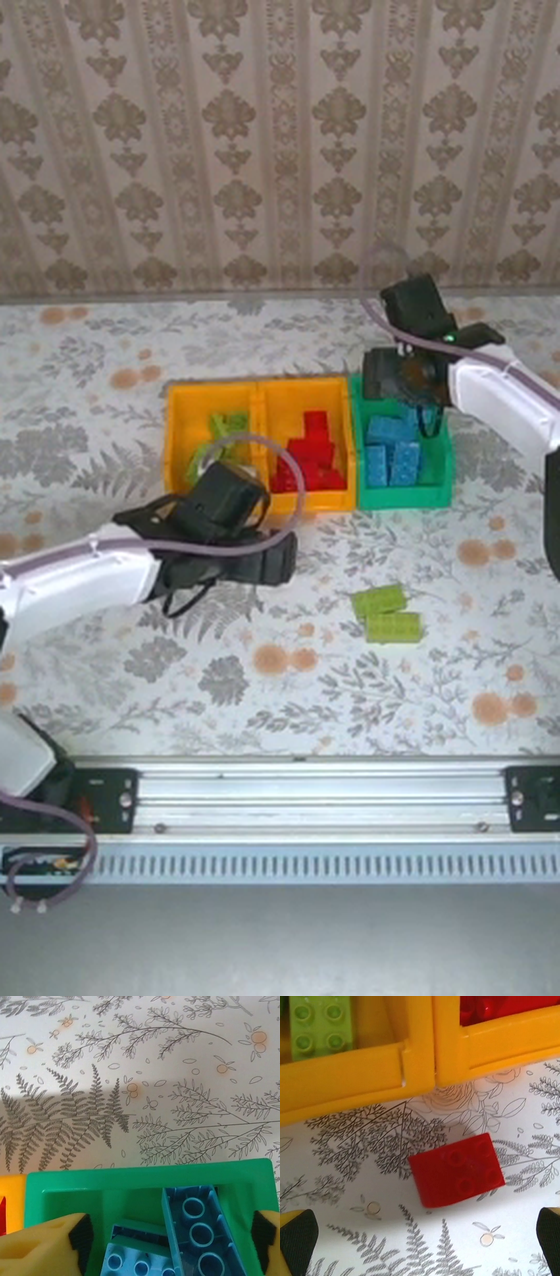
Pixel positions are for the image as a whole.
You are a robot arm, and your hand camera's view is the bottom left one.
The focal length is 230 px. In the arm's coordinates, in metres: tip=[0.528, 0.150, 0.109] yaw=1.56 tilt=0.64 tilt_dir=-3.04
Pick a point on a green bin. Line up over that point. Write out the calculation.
Green bin: at (150, 1180)
Where the gripper would land: (177, 1210)
Offset right in the image ≈ -0.011 m
Offset up in the image ≈ 0.018 m
Image right, in the arm's axes = (cos(yaw), sin(yaw)) = (cos(1.56), sin(1.56)) = (0.011, 1.000)
Image up, in the arm's axes = (-sin(yaw), cos(yaw)) = (-1.000, 0.011)
Move = offset right × image right + offset up × image up = -0.011 × (0.011, 1.000) + 0.018 × (-1.000, 0.011) = (-0.018, -0.011) m
Goal = tip + move = (0.528, 0.150) + (-0.018, -0.011) = (0.510, 0.139) m
Distance to move = √((-0.018)² + (-0.011)²) = 0.021 m
Lined up before moving (within 0.02 m)? 0.021 ≥ 0.02, so no
